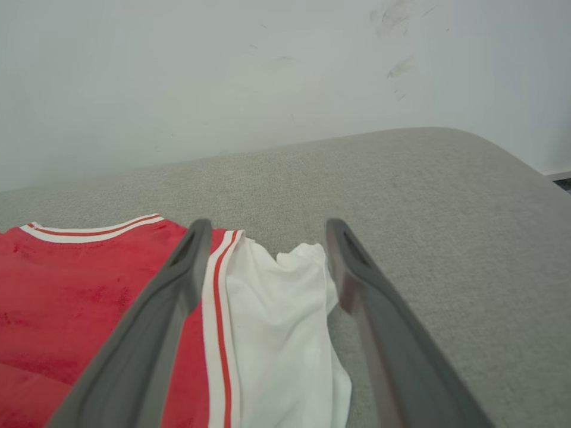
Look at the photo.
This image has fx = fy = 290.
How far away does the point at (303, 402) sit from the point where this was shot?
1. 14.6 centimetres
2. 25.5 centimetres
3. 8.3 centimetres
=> 1. 14.6 centimetres
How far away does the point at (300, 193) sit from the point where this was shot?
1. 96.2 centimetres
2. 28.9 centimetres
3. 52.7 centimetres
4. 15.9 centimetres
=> 2. 28.9 centimetres
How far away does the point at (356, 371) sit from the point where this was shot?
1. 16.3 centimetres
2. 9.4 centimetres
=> 1. 16.3 centimetres
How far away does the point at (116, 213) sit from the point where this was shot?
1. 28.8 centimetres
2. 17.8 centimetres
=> 1. 28.8 centimetres
